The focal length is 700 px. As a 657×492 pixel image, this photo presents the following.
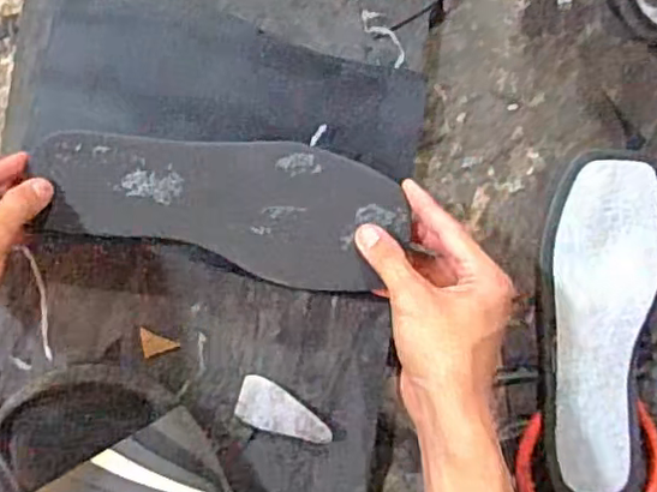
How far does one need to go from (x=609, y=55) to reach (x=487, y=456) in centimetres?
32.5

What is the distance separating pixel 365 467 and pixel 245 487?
8.5 centimetres

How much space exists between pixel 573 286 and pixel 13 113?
1.371ft

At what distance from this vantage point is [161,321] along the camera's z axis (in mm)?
495

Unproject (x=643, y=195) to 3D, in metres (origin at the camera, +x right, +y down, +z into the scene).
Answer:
(0.232, -0.044, 0.540)

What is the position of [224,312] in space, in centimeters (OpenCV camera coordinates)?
(-7.6, 4.2, 50.4)

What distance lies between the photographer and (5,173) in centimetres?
41.7

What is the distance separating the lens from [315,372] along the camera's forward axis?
51.9 cm

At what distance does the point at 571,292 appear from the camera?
0.54 metres

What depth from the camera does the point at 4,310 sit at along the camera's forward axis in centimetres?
46.8

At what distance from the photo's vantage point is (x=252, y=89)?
1.590 ft

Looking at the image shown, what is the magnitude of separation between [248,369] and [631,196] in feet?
1.01

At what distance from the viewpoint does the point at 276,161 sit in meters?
0.46

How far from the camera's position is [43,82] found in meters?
0.45

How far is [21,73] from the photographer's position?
0.45m

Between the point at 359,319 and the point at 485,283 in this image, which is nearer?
the point at 485,283

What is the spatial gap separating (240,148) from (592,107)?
11.24 inches

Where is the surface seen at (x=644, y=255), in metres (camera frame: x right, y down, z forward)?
(0.230, 0.000, 0.542)

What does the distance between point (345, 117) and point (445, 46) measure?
10.4 centimetres
